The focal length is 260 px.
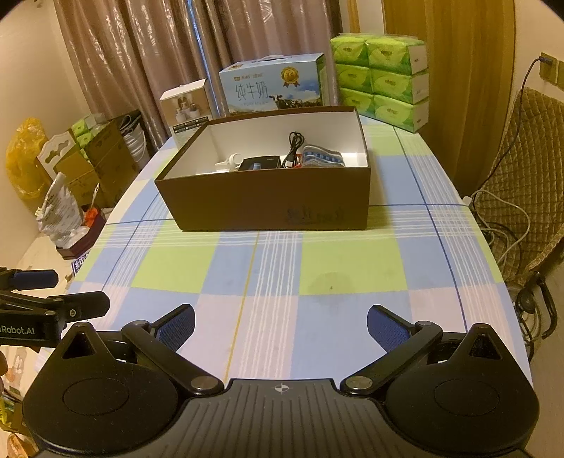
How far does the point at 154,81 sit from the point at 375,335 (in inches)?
70.11

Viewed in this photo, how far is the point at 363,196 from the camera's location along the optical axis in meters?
0.349

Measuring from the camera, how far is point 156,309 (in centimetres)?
35.9

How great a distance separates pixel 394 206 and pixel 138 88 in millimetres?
1664

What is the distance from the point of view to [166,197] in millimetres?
407

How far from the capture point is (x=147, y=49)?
3.633 ft

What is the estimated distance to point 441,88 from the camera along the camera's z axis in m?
0.596

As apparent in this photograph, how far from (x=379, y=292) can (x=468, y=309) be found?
0.419 feet

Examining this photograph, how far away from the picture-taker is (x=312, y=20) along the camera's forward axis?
104.9 centimetres

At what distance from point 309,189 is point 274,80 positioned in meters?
0.405

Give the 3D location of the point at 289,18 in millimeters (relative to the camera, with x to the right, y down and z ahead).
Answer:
(43, -1227, 1041)

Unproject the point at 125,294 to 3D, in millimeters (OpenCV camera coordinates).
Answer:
(-266, 86, 388)

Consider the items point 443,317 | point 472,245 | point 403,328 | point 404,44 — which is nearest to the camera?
point 403,328

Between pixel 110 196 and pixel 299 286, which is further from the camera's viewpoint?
pixel 110 196

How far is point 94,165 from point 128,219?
77.8 centimetres

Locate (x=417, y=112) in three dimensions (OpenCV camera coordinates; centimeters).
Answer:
(34.3, -33.1, 54.2)

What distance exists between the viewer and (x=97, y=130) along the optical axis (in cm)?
109.9

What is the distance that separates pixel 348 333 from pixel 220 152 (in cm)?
50.2

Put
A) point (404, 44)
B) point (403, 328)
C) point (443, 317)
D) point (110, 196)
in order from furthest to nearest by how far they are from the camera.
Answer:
point (110, 196), point (404, 44), point (443, 317), point (403, 328)

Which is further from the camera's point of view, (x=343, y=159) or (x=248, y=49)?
(x=248, y=49)

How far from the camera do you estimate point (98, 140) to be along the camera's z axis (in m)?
1.022

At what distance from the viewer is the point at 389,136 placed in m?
0.586

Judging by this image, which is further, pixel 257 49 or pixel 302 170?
pixel 257 49
